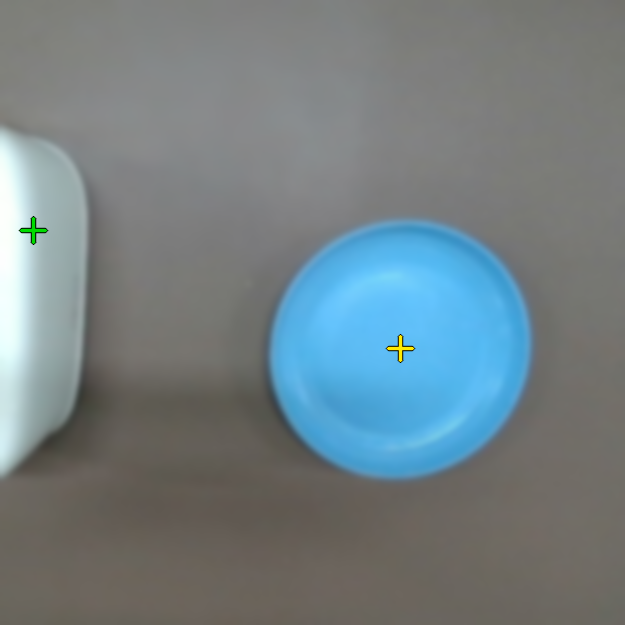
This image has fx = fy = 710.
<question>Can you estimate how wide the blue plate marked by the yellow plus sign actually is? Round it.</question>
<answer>20 cm</answer>
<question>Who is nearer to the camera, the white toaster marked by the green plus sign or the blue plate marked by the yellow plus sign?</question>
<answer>the white toaster</answer>
